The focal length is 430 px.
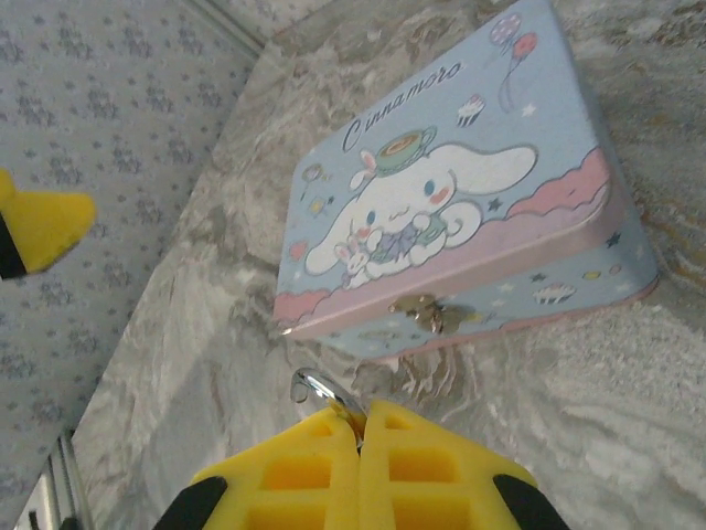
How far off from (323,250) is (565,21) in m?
0.219

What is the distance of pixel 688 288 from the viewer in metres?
0.173

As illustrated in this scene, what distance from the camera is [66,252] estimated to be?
0.966ft

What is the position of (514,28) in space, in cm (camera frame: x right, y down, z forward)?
(7.2, -10.7, 19.3)

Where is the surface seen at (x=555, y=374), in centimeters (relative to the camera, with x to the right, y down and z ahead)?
(9.2, 5.0, 19.6)

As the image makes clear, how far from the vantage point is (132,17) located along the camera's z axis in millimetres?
668

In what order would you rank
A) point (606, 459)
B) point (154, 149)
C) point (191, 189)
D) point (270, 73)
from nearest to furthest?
1. point (606, 459)
2. point (270, 73)
3. point (154, 149)
4. point (191, 189)

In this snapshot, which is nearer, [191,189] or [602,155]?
[602,155]

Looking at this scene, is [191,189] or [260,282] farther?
[191,189]

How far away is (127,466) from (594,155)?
0.525m

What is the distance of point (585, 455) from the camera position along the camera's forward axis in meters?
0.175

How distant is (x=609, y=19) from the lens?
25.3cm

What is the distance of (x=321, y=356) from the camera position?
31.4 centimetres

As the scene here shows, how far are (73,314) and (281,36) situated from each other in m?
0.550

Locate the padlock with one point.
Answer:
(322, 389)

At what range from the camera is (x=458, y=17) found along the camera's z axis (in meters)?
0.364

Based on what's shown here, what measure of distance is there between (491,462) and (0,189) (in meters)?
0.233

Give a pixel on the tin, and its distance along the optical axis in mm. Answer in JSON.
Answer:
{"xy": [441, 210], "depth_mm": 181}

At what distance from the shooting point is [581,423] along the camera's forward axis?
7.10 inches
